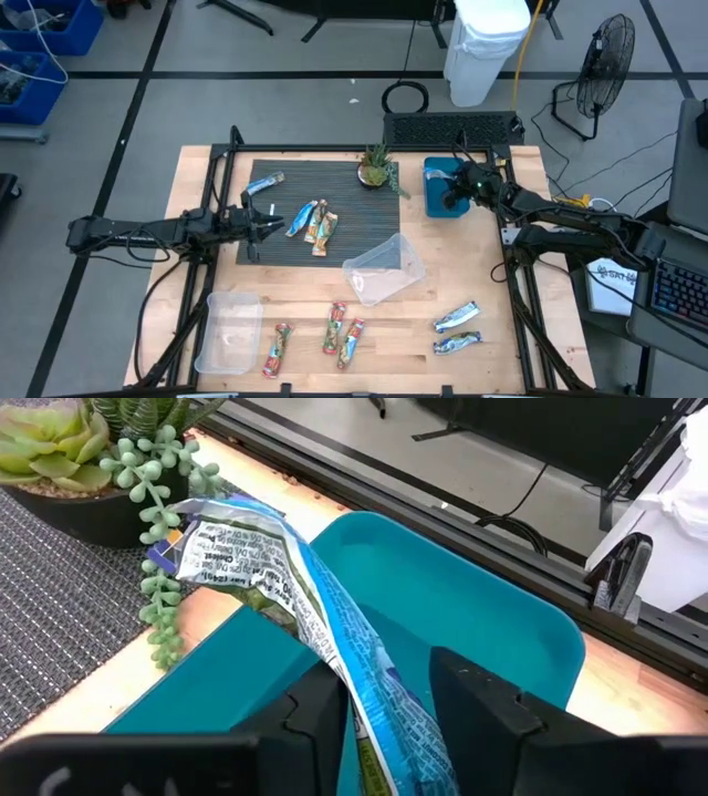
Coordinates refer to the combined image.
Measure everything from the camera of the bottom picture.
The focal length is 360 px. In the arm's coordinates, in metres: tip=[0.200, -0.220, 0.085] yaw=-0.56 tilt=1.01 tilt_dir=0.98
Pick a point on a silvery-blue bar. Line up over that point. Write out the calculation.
Silvery-blue bar: pixel (298, 608)
Where the gripper would land: (368, 743)
Error right in the image ≈ -0.026 m
Error up in the image ≈ 0.002 m
Image right, in the arm's axes = (cos(yaw), sin(yaw)) = (cos(-0.56), sin(-0.56)) = (0.847, -0.531)
Image up, in the arm's axes = (-sin(yaw), cos(yaw)) = (0.531, 0.847)
Move = error right × image right + error up × image up = -0.026 × (0.847, -0.531) + 0.002 × (0.531, 0.847) = (-0.021, 0.015) m
Target = tip + move = (0.200, -0.220) + (-0.021, 0.015) = (0.179, -0.205) m
Distance to move = √((-0.021)² + 0.015²) = 0.026 m
Lined up before moving (within 0.02 m)? 0.026 ≥ 0.02, so no
